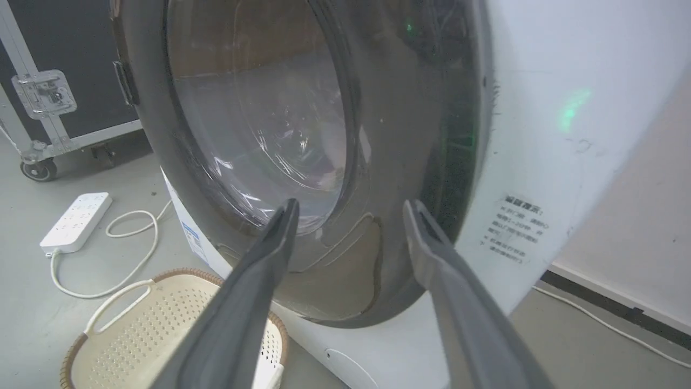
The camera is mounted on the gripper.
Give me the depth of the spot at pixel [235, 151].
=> 40.2 centimetres
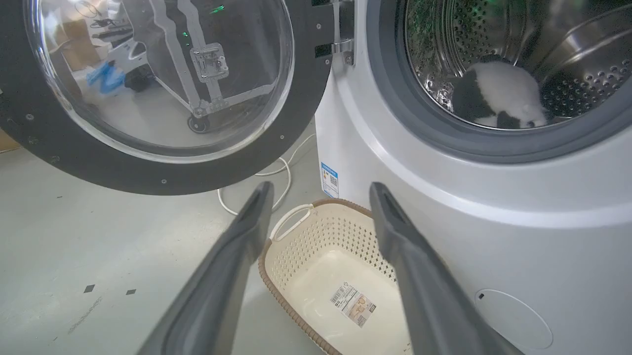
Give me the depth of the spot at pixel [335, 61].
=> 45.2 centimetres
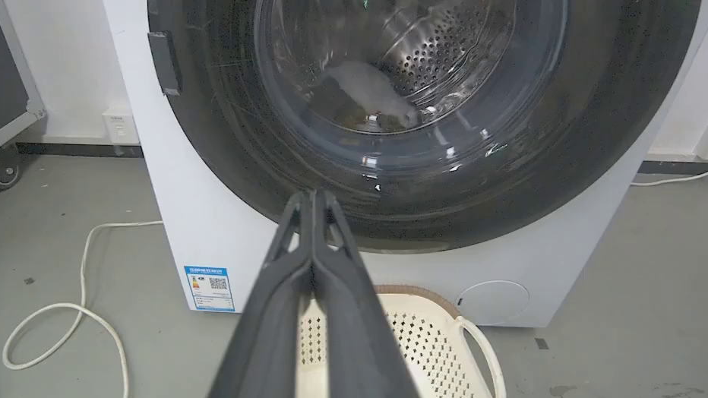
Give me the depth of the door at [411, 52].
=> 41.7 centimetres
